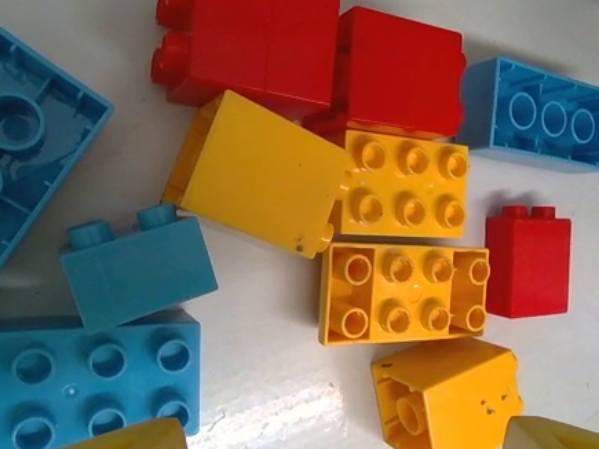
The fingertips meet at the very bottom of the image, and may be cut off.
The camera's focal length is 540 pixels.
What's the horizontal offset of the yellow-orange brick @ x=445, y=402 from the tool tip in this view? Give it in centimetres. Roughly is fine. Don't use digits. right: three centimetres
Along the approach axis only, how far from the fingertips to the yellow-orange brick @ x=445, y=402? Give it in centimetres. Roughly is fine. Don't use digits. six centimetres
